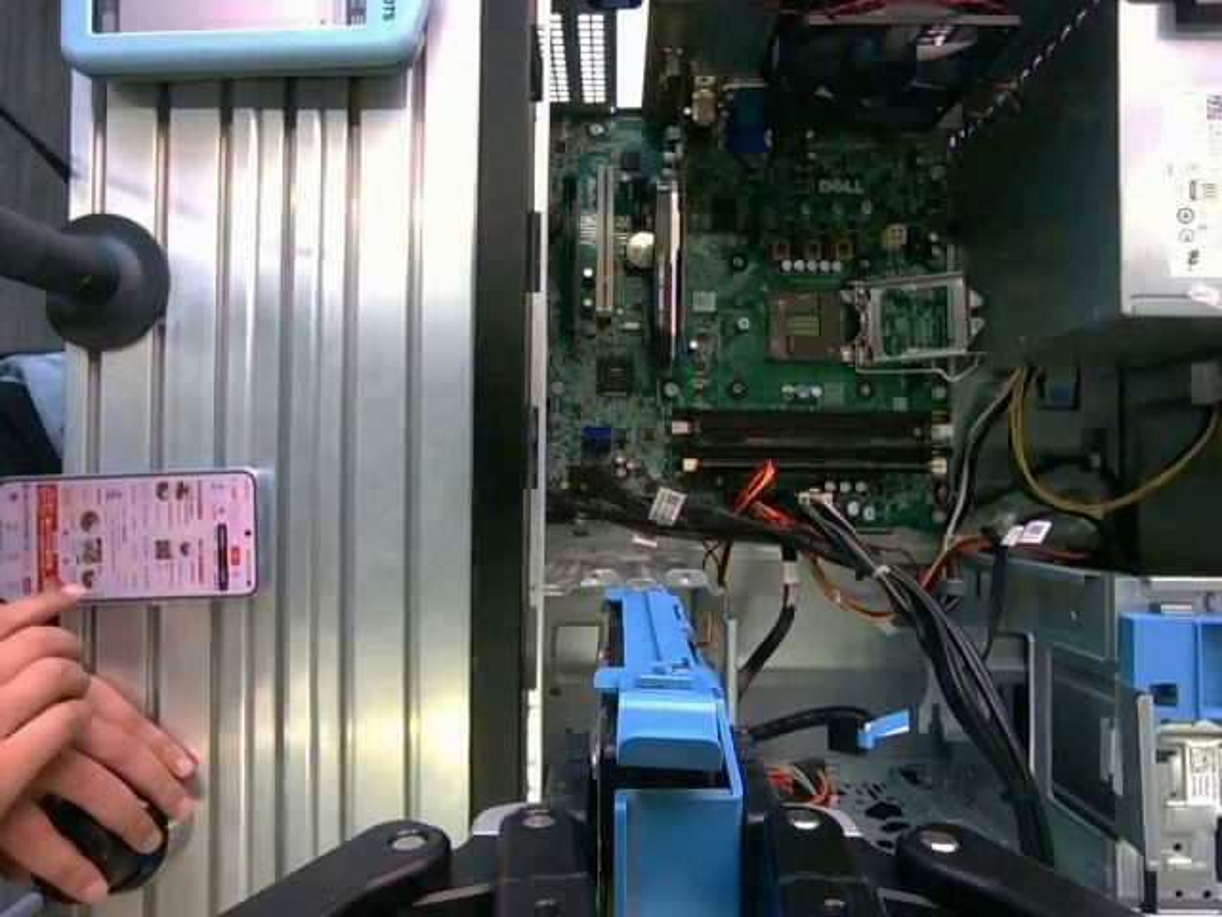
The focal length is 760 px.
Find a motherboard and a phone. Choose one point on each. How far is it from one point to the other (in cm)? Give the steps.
Motherboard: pixel (757, 300), depth ≈ 44.5 cm
Phone: pixel (149, 535), depth ≈ 44.9 cm
Gap in the image plane ≈ 38.7 cm
Depth gap = 44.9 - 44.5 = 0.4 cm
Total distance = sqrt(gap in the image plane^2 + depth gap^2) = sqrt(38.7^2 + 0.4^2) = 38.7 cm
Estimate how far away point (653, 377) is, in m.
0.444
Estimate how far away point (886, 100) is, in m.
0.389
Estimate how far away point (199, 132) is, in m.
0.464
